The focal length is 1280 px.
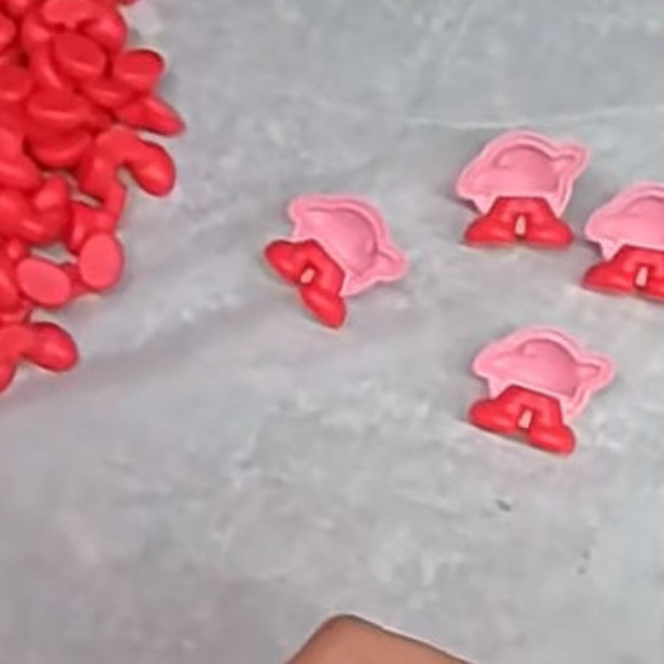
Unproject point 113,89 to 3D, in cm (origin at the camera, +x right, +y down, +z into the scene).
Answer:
(-6.5, -7.2, 39.5)

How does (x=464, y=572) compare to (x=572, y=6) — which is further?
(x=572, y=6)

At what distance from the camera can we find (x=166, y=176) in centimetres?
40.6

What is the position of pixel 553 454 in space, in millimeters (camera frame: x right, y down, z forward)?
(66, 37, 378)

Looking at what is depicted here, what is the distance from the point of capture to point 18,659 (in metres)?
0.361

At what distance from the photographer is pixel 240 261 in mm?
399

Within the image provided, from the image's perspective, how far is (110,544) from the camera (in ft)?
1.223

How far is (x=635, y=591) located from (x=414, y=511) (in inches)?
2.68

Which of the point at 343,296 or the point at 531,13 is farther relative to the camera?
the point at 531,13

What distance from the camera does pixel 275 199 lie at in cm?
40.5

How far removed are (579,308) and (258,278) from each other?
99 mm

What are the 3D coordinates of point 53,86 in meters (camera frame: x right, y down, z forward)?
(-0.083, -0.072, 0.393)

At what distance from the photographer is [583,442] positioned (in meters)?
0.379

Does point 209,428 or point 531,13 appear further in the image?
point 531,13

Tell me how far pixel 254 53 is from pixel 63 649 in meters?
0.195

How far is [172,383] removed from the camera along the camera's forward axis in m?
0.387

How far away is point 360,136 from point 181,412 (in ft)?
0.344

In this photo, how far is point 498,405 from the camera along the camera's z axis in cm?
37.1

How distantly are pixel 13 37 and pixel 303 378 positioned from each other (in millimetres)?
134

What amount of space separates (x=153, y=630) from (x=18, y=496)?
57mm

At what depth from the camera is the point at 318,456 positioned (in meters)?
0.379
